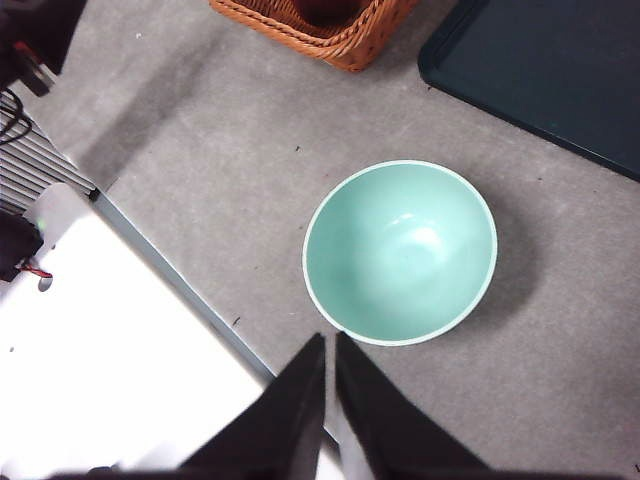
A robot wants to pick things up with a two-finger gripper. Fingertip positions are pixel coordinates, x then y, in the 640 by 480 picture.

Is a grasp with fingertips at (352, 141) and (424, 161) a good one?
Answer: No

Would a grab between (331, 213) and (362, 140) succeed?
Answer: No

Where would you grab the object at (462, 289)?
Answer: [[418, 237], [450, 157]]

